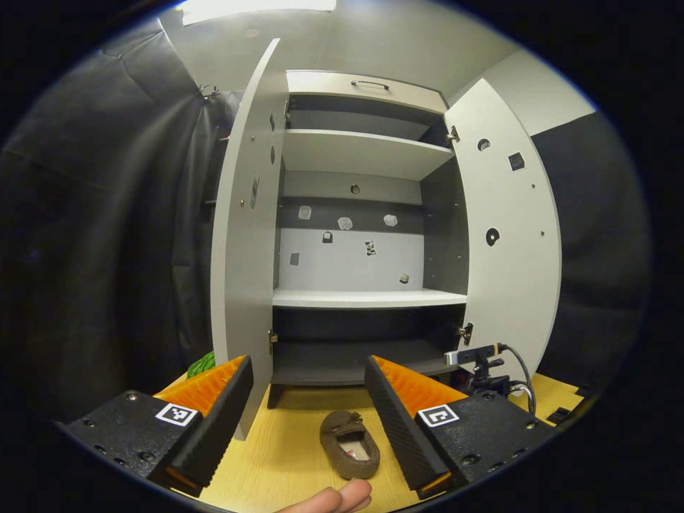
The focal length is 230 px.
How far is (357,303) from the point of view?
0.434 m

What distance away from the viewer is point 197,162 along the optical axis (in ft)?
2.247

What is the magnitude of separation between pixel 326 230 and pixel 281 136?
0.357 m

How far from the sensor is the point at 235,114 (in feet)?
2.368

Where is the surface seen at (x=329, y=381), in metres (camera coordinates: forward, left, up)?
(0.389, 0.016, -0.281)

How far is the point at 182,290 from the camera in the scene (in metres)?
0.628

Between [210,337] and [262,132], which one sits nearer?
[262,132]

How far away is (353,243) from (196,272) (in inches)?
21.63

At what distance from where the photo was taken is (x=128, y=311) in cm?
36.3

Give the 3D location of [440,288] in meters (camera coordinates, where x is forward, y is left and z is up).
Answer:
(0.619, -0.292, -0.103)

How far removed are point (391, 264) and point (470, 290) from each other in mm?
310

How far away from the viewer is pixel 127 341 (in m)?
0.332

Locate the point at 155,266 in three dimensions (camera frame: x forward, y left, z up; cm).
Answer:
(51.4, 55.3, -3.2)

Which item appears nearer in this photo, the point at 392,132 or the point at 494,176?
the point at 494,176

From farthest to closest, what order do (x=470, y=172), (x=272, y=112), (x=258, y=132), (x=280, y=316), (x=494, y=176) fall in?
(x=280, y=316) → (x=470, y=172) → (x=494, y=176) → (x=272, y=112) → (x=258, y=132)

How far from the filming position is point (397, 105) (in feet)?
1.657

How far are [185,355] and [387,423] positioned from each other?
2.753 ft

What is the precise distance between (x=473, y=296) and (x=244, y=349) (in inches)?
18.25

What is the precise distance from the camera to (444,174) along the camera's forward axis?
58.5cm

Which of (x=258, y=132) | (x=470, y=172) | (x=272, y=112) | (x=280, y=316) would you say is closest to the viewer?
(x=258, y=132)

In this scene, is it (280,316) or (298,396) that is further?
(280,316)

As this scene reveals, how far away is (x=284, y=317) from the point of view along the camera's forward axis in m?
0.633

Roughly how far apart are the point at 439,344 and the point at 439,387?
543 millimetres
